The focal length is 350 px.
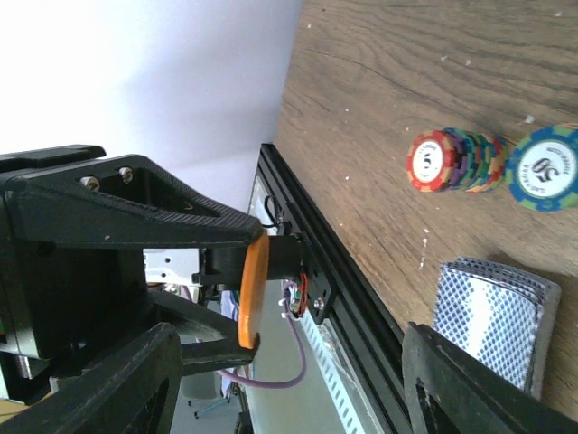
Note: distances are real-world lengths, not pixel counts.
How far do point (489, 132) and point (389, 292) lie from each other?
0.166 metres

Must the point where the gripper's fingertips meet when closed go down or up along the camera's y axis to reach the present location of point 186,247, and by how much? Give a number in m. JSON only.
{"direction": "up", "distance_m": 0.024}

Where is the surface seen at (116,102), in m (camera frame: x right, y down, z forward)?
(-0.295, -0.197, 0.602)

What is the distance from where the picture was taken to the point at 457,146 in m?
0.214

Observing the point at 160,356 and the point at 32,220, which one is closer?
the point at 160,356

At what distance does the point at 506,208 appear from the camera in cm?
22.3

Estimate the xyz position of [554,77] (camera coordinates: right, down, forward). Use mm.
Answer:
(151, -79, 197)

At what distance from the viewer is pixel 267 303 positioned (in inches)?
26.39

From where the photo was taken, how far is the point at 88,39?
54.1 centimetres

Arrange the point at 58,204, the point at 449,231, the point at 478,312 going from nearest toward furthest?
the point at 58,204 → the point at 478,312 → the point at 449,231

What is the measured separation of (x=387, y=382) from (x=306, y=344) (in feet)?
0.590

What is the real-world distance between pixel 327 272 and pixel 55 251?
336 mm

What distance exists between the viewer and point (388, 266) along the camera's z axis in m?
0.334

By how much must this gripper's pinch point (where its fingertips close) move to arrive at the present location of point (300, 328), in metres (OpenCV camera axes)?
(0.018, 0.129, 0.422)

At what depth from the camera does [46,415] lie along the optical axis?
2.10 inches

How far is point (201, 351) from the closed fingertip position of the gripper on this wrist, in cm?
6.1

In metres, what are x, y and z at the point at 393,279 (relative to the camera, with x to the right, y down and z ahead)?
(0.099, 0.058, 0.327)

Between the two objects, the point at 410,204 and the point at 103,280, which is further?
the point at 410,204

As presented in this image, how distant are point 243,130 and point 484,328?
585 millimetres

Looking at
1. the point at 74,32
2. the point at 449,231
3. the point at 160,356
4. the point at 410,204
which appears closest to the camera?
the point at 160,356

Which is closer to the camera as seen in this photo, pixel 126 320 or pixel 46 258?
pixel 46 258

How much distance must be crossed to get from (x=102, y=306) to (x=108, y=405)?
0.381 feet

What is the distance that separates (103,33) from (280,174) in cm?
35.3

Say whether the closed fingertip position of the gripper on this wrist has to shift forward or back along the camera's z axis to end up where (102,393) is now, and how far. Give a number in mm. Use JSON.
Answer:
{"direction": "back", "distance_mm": 34}

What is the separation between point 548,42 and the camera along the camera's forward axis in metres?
0.200

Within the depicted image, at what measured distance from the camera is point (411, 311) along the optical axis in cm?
30.4

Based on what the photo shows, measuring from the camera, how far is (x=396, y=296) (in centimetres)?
32.2
